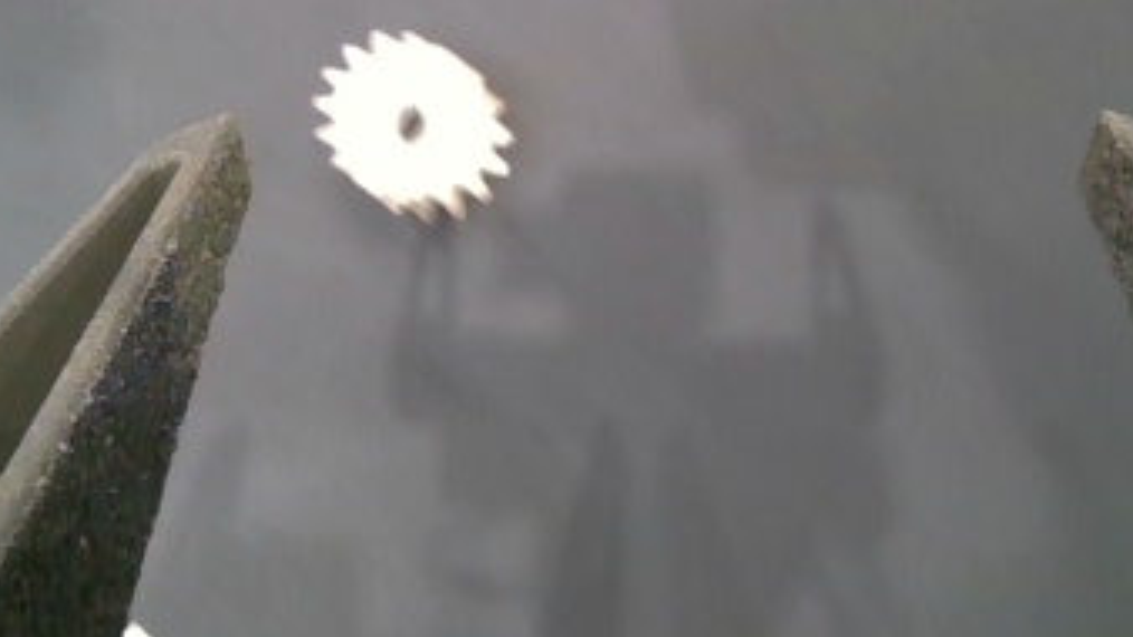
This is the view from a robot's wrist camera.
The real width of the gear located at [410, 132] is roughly 4.9 centimetres.
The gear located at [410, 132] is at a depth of 28.5 centimetres.
